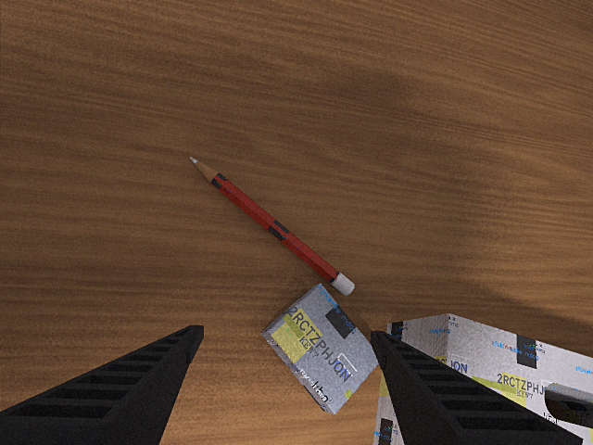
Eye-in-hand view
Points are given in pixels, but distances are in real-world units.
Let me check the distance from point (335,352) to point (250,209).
4 inches
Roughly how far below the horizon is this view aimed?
64 deg
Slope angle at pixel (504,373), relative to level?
0 deg
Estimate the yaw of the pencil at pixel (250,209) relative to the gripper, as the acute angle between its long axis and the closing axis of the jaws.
35 deg
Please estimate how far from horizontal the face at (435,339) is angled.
90 deg
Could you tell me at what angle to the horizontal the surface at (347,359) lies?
0 deg
